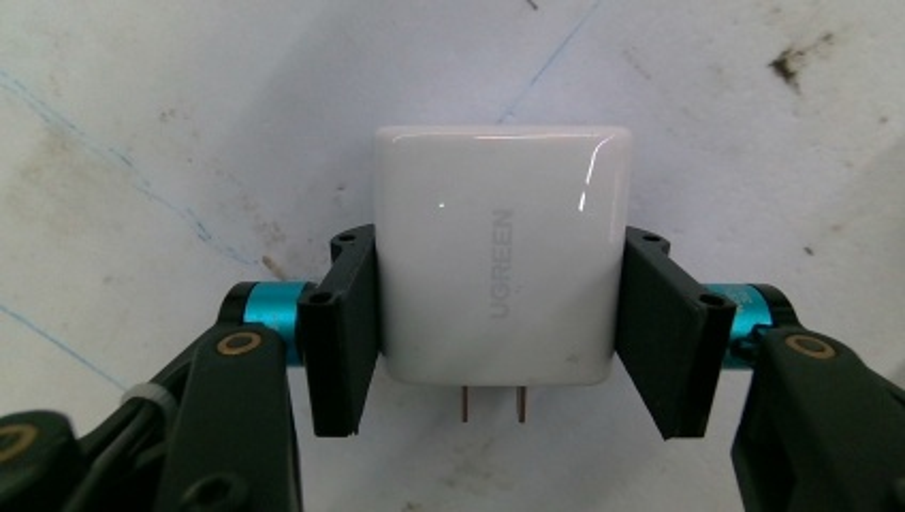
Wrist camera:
Quick check: the white plug adapter wider than 1 in?
yes
What's the distance from my viewpoint to the white plug adapter?
3.0 in
